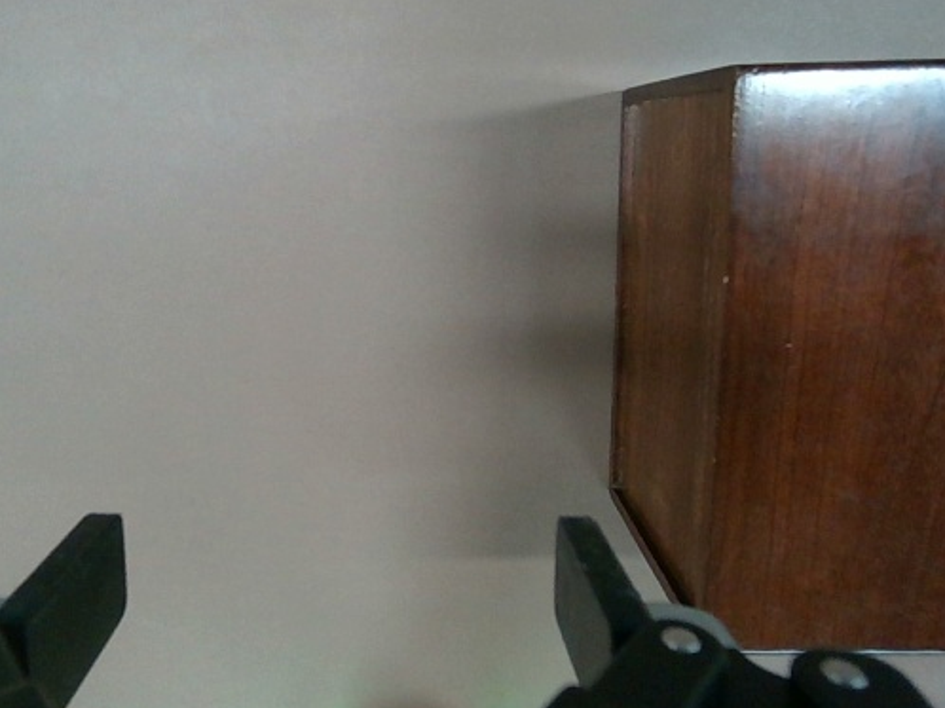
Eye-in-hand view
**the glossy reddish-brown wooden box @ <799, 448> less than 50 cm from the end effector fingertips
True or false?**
True

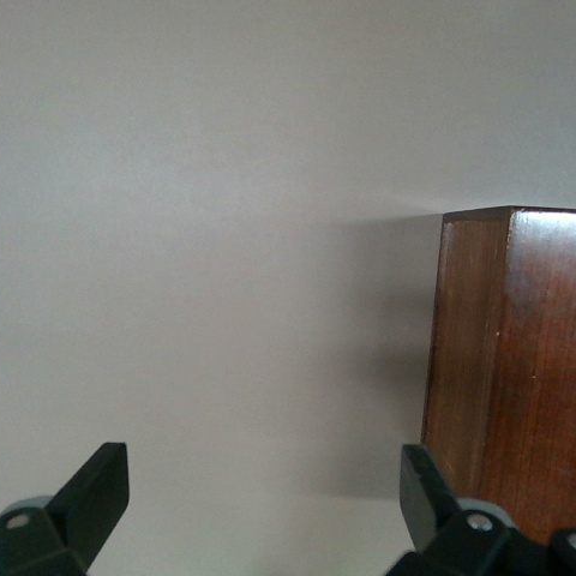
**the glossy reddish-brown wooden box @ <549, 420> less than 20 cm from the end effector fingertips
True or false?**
False

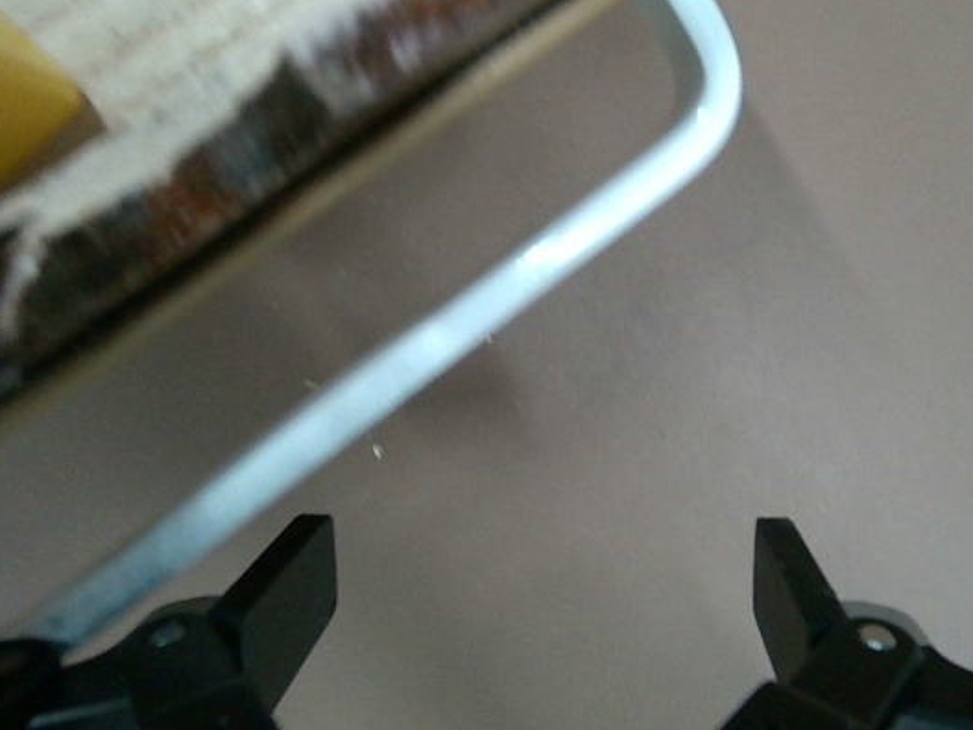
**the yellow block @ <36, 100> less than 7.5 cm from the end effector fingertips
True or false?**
False

